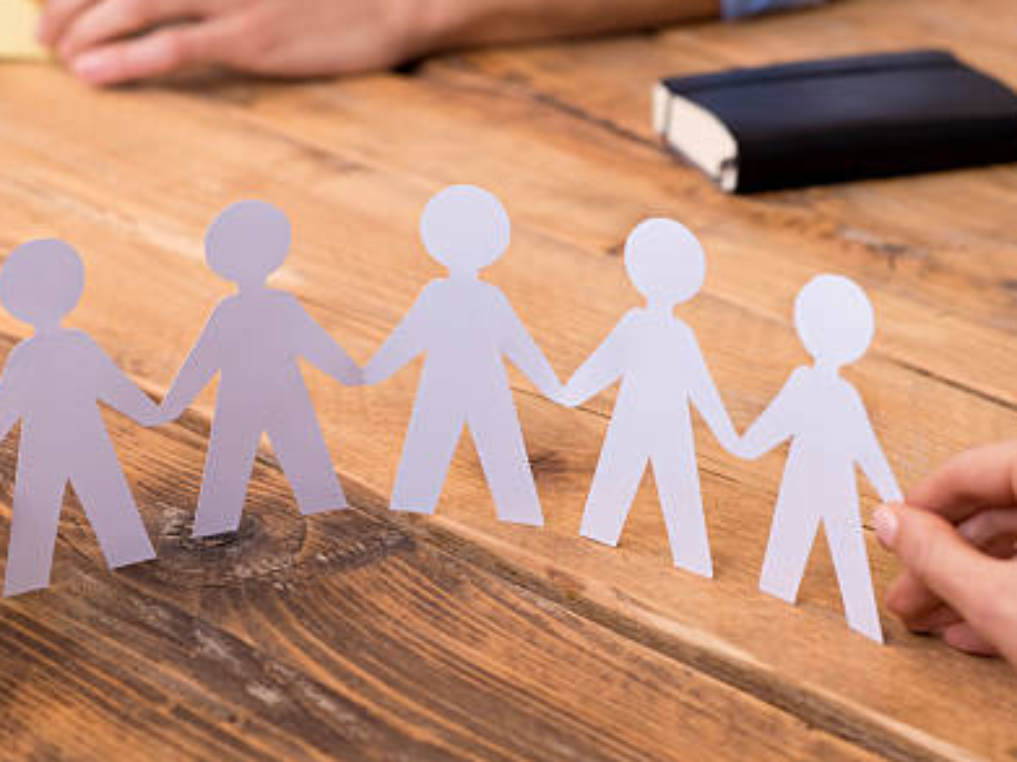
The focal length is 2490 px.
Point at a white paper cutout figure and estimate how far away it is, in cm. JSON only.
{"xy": [823, 453], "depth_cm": 79.5}
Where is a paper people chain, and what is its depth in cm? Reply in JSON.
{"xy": [443, 396], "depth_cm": 82.7}
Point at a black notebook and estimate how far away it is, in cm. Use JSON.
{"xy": [844, 120], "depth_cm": 105.1}
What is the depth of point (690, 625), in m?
0.79
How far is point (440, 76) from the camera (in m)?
1.18
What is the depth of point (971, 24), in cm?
121.9
